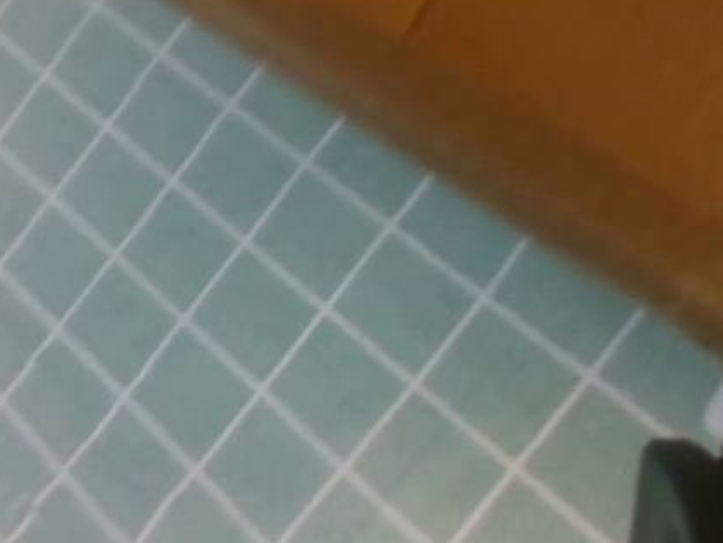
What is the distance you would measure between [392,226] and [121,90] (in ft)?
0.502

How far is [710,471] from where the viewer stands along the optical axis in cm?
10.0

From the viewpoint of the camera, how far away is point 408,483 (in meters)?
0.376

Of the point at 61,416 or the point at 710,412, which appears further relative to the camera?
the point at 61,416

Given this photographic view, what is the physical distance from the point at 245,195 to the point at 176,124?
52 mm

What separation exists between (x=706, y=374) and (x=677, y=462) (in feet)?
0.867

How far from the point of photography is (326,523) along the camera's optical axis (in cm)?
38.2

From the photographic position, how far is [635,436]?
35.5cm

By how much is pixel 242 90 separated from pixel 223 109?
0.012 metres

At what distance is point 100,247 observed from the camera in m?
0.454

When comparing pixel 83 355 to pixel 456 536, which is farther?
pixel 83 355

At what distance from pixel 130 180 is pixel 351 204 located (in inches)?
4.24

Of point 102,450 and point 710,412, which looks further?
point 102,450

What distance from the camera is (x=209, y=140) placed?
45.1cm

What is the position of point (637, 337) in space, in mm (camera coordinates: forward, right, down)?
(364, 94, 23)

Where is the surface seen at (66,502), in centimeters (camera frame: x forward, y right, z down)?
(42.1, -12.1, 9.5)

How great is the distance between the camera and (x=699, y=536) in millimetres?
82

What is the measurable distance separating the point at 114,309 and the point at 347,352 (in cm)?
11.1

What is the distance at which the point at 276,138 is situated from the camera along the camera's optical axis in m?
0.439

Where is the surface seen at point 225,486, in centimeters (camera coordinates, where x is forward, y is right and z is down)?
(40.0, -5.3, 8.4)

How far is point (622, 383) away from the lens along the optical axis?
36.0 cm
